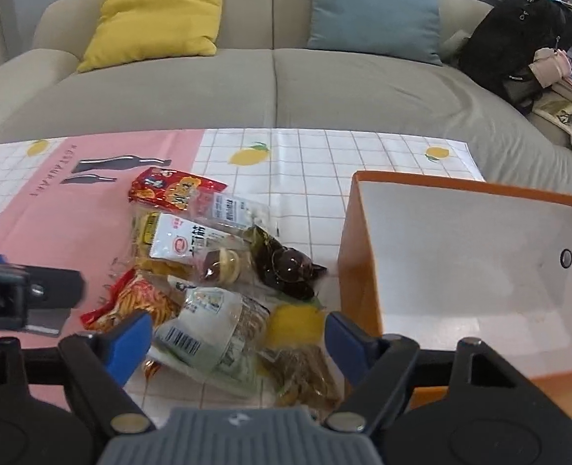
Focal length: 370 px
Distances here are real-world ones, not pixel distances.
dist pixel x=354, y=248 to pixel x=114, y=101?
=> 689 millimeters
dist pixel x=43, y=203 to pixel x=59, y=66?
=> 885 millimeters
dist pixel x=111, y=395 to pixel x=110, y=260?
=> 362 millimeters
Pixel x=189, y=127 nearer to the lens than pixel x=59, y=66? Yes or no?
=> yes
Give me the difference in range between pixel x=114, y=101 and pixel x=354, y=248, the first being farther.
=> 427 millimeters
